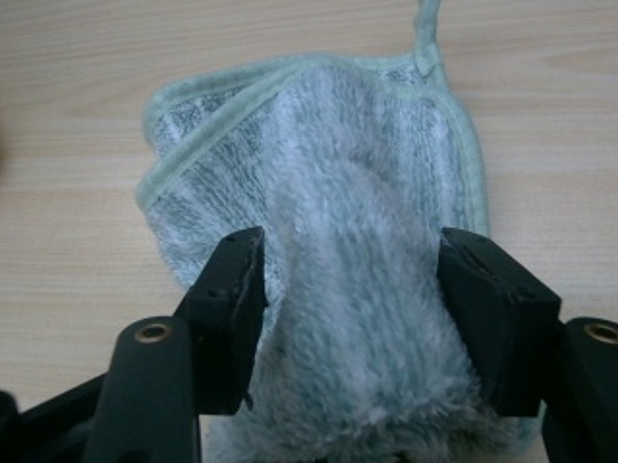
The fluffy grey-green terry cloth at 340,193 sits 3.8 inches from the camera.
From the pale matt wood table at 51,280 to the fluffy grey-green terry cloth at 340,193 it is 5.4 inches.
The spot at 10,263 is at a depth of 7.1 inches.
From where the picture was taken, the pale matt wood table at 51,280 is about 6.7 inches away.
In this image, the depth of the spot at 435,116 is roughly 5.8 inches.
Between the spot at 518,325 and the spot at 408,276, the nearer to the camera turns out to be the spot at 518,325.
